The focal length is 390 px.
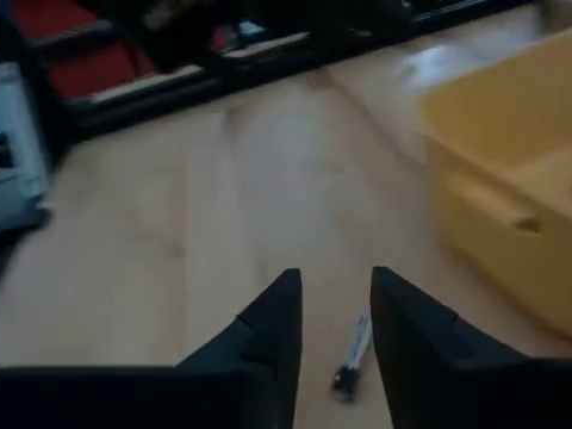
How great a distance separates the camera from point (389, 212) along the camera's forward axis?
259 mm

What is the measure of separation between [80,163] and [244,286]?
0.304m

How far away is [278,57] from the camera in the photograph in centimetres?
48.9

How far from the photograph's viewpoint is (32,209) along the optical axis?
369 mm

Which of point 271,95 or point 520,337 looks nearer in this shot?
point 520,337

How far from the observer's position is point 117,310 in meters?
0.248

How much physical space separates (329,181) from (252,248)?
0.276ft

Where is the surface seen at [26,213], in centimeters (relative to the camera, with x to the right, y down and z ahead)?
(-24.1, -0.1, 36.0)

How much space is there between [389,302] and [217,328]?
15.7 cm

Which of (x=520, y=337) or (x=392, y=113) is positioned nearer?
(x=520, y=337)

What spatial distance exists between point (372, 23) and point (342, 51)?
342 mm

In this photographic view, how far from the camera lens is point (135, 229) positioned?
0.312 metres

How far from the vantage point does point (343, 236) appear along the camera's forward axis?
0.826 ft

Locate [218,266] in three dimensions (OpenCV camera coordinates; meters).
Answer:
(-0.045, 0.034, 0.257)

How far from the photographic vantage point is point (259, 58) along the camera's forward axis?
49.9 centimetres

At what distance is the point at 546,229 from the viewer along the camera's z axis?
129 millimetres

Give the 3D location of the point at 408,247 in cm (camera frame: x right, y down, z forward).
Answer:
(7.4, 2.0, 23.2)

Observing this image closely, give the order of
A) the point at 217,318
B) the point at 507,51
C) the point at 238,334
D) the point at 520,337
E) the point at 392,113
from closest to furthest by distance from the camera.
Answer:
the point at 238,334
the point at 520,337
the point at 217,318
the point at 392,113
the point at 507,51

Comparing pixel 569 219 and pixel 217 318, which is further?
pixel 217 318

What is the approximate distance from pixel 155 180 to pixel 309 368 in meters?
0.249

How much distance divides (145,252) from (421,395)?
25.4 cm

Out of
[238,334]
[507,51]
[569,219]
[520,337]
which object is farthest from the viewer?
[507,51]

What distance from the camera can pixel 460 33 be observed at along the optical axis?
1.552ft
